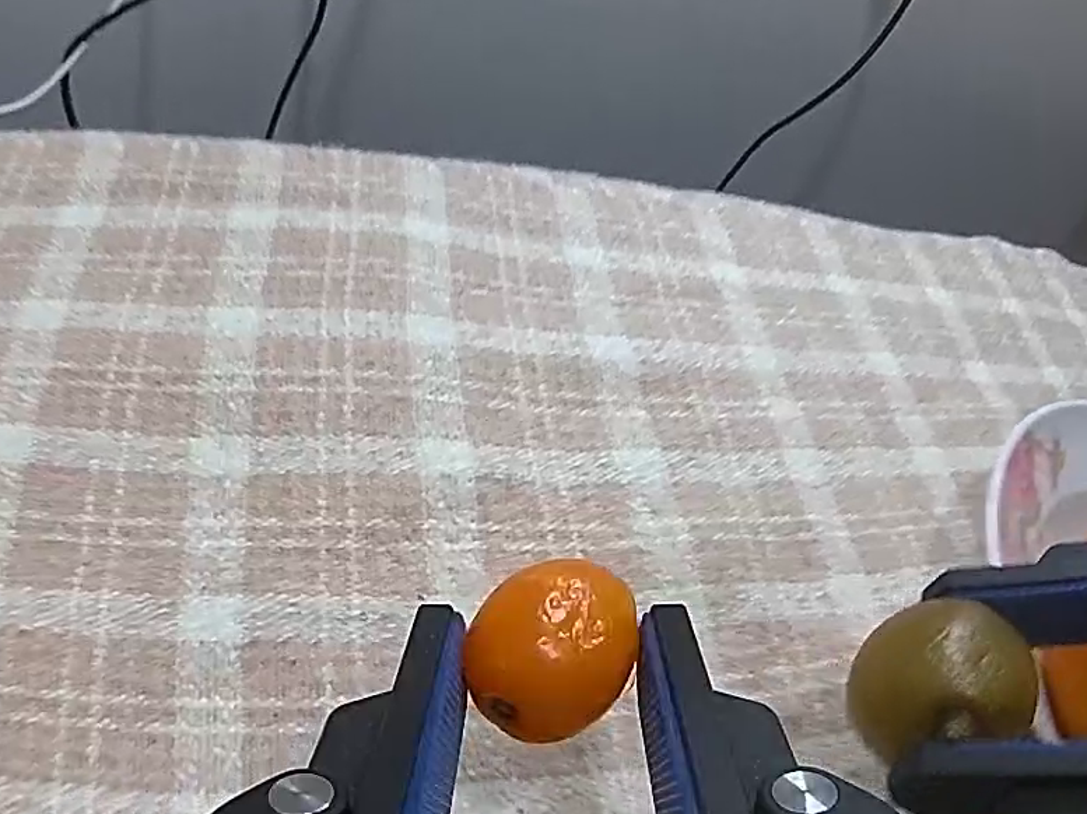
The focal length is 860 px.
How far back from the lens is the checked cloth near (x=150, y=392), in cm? about 17.6 centimetres
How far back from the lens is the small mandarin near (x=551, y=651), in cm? about 11.5 centimetres
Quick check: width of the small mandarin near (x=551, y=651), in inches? about 0.9 inches
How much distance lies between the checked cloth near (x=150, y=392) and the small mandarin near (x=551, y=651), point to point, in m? about 0.114 metres
